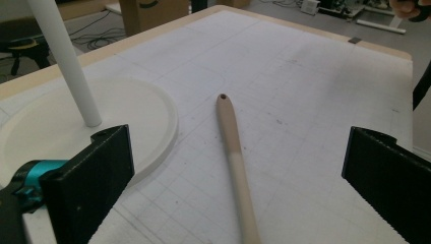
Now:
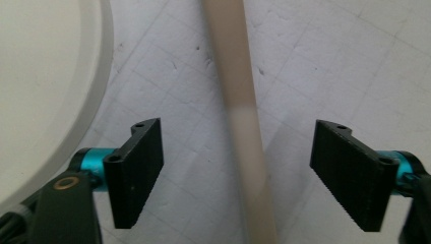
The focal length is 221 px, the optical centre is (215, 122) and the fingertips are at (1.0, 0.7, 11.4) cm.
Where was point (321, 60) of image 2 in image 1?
[272, 145]
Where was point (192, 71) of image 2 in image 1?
[213, 145]
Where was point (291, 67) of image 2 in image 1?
[258, 147]
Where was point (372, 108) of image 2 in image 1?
[298, 165]
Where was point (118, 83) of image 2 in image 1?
[178, 147]
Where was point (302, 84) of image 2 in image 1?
[263, 153]
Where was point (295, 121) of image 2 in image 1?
[261, 167]
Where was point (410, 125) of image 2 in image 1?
[317, 173]
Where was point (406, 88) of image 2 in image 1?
[312, 158]
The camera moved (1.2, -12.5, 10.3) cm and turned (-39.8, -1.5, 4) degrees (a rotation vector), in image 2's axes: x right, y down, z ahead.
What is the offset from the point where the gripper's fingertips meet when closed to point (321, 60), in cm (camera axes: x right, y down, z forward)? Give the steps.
In image 1: (272, 145)
Lens distortion: small
Without the rotation = (272, 145) rotated by (39.8, 1.5, -4) degrees = (286, -33)
Shift in y = -33 − 60 = -93 px
Pixels from centre = -33 − 122 = -155 px
Depth = (focal length × move down − pixels from centre × move ahead) / shift = (221 × (-12.5) − (-155) × 10.3) / (-93) = (-2762.5 − (-1596.5)) / (-93) = -1166 / (-93) = 12.5 cm
Right of the camera = (x − centre x) × depth / focal length = (321 − 215) × 12.5 / 221 = 6.0 cm
Down from the camera = (y − centre y) × depth / focal length = (60 − 122) × 12.5 / 221 = -3.5 cm
From the fingertips = (right, down, depth) − fingertips = (6.0, -3.5, 12.5) − (1.0, 0.7, 11.4) = (5.0, -4.2, 1.1) cm
Between the fingers? no
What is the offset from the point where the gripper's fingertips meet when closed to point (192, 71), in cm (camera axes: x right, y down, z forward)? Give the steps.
In image 1: (213, 145)
Lens distortion: small
Without the rotation = (213, 145) rotated by (39.8, 1.5, -4) degrees = (215, -26)
Shift in y = -26 − 71 = -97 px
Pixels from centre = -26 − 122 = -148 px
Depth = (focal length × move down − pixels from centre × move ahead) / shift = (221 × (-12.5) − (-148) × 10.3) / (-97) = (-2762.5 − (-1524.4)) / (-97) = -1238.1 / (-97) = 12.8 cm
Right of the camera = (x − centre x) × depth / focal length = (192 − 215) × 12.8 / 221 = -1.3 cm
Down from the camera = (y − centre y) × depth / focal length = (71 − 122) × 12.8 / 221 = -3.0 cm
From the fingertips = (right, down, depth) − fingertips = (-1.3, -3.0, 12.8) − (1.0, 0.7, 11.4) = (-2.3, -3.7, 1.4) cm
Between the fingers? no
